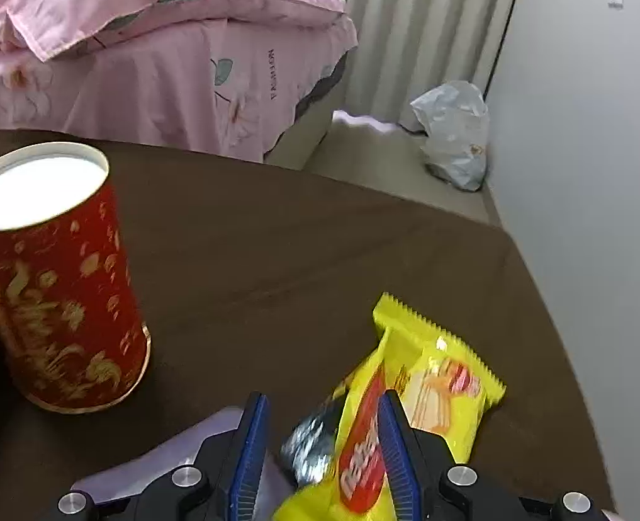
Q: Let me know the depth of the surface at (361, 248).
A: 0.246 metres
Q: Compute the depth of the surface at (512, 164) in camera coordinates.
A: 1.288 metres
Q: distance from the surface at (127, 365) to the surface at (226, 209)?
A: 0.134 metres
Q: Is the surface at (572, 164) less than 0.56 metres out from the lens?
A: no
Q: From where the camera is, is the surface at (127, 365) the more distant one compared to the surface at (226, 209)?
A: no
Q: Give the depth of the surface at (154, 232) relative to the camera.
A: 0.212 metres
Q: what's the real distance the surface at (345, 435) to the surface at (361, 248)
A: 0.138 metres
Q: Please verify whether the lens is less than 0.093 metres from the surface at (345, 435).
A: no
